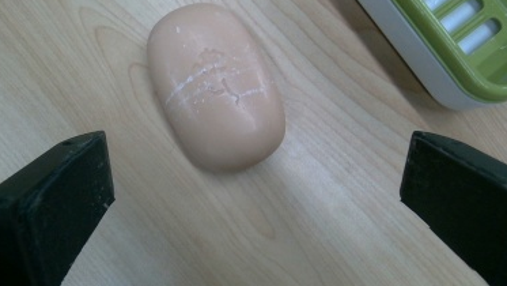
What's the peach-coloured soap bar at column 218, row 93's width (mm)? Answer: 56mm
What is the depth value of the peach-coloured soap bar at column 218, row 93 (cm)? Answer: 14cm
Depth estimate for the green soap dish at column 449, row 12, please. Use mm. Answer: 181mm
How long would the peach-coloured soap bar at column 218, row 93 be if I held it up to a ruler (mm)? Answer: 89mm
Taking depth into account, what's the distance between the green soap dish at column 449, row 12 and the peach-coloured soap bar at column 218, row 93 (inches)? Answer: 6in
